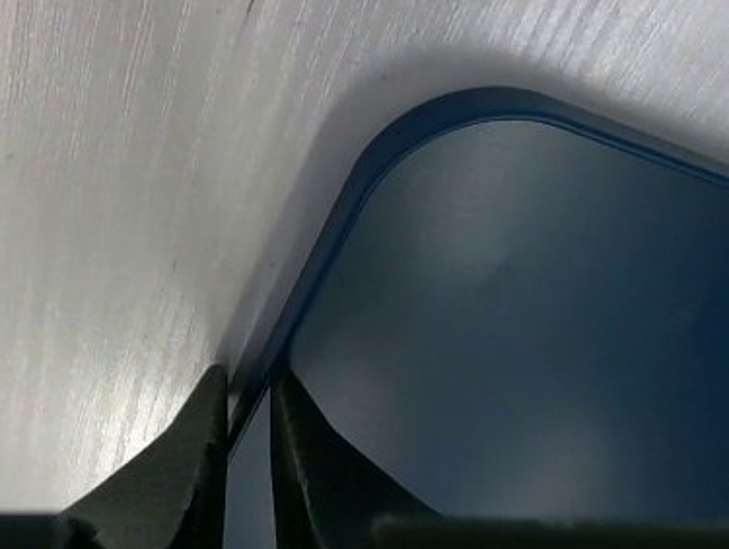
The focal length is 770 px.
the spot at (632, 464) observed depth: 17.4 cm
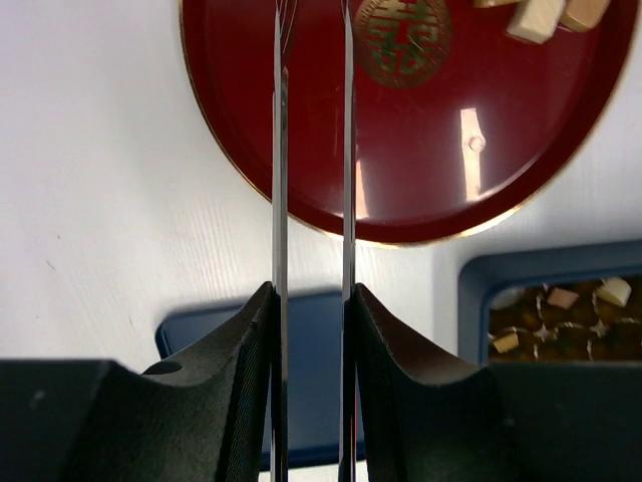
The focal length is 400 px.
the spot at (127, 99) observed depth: 29.6 cm
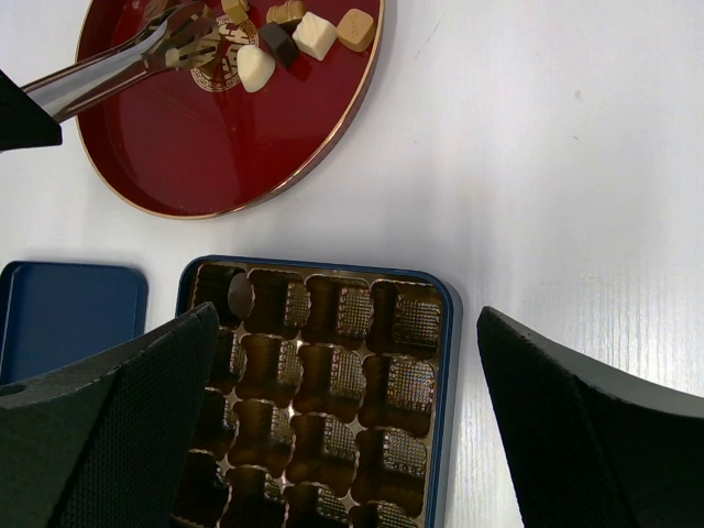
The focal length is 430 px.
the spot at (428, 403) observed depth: 27.7 cm
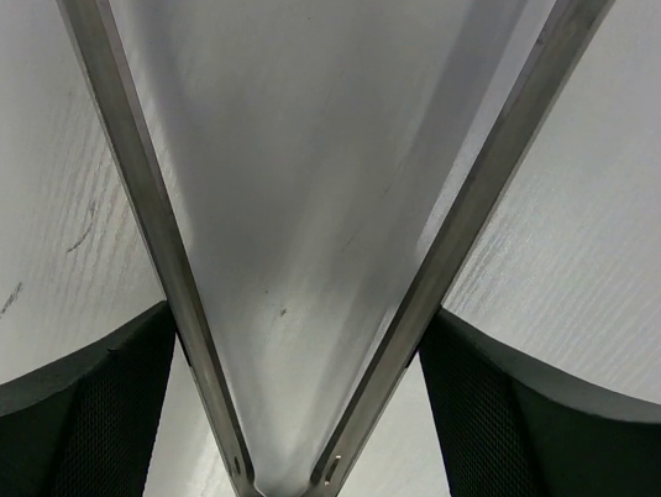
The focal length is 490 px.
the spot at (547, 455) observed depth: 7.3 cm
